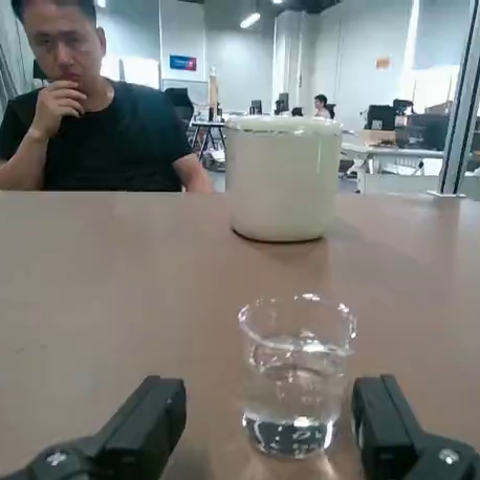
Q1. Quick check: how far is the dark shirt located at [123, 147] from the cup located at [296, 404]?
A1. roughly 114.9 cm

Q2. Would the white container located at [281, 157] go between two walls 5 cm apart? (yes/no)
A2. no

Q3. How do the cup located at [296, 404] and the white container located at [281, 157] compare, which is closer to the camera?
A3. the cup

